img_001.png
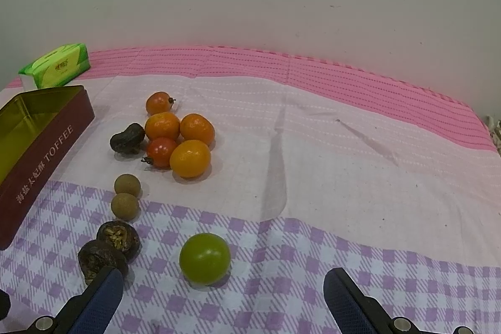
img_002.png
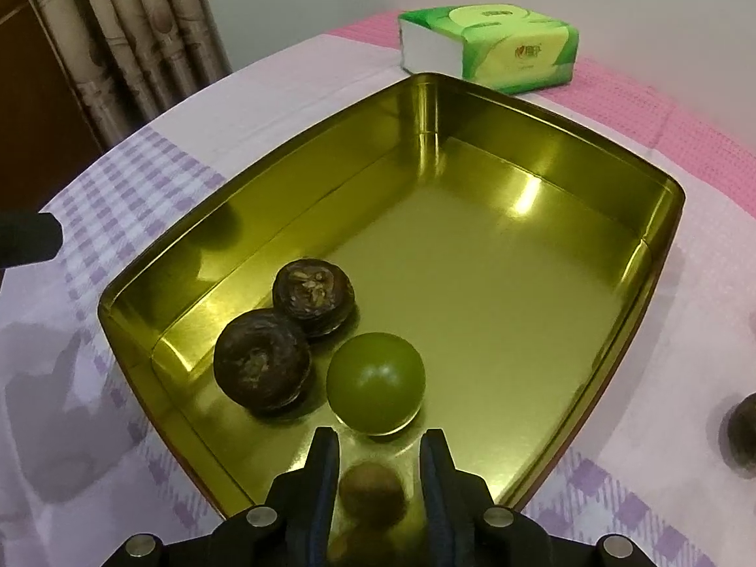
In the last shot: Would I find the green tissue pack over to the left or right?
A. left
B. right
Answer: B
